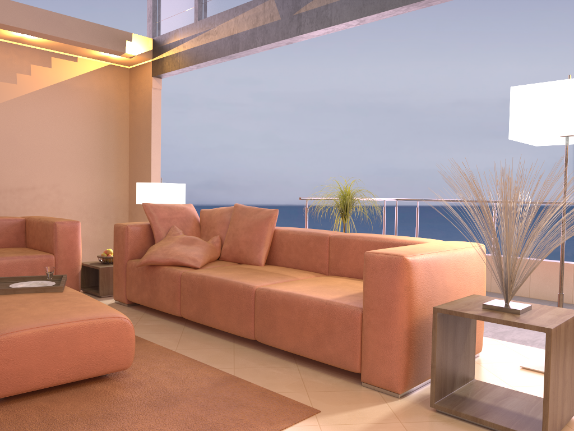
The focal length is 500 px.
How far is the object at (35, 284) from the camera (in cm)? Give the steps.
Opposite edges: (9, 285), (55, 283)
True span ≈ 26.8 cm
Span in pixels = √((55 - 9)² + (285 - 283)²) = 46 px
Depth = focal length · true span / span in pixels = 500 · 26.8 / 46 = 291.3 cm
